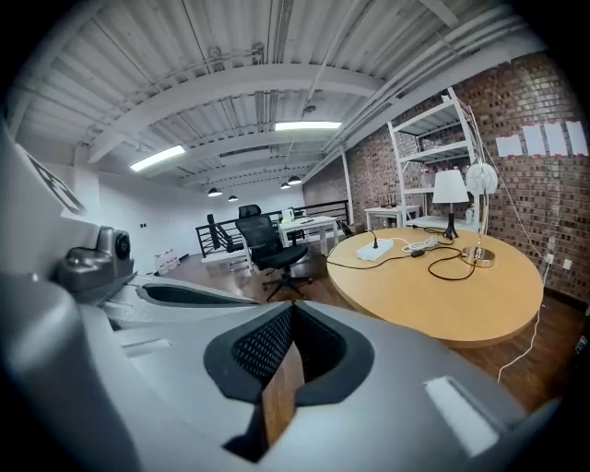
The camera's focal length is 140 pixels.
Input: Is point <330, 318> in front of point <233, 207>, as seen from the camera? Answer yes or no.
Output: Yes
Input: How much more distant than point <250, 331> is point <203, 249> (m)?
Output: 3.43
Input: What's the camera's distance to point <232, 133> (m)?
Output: 2.65
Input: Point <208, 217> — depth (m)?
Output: 4.17
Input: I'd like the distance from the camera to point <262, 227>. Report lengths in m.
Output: 1.85
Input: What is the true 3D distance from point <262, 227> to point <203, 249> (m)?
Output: 2.73
